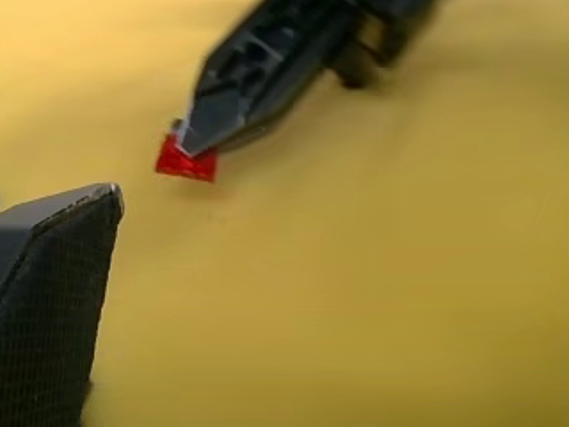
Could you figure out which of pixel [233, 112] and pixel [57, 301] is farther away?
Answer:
Pixel [233, 112].
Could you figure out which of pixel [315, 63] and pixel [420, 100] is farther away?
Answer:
Pixel [420, 100].
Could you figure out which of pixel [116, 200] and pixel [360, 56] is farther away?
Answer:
Pixel [360, 56].
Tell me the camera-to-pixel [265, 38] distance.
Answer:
22.0 cm.
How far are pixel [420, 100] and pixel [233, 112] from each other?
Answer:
8.6 cm.
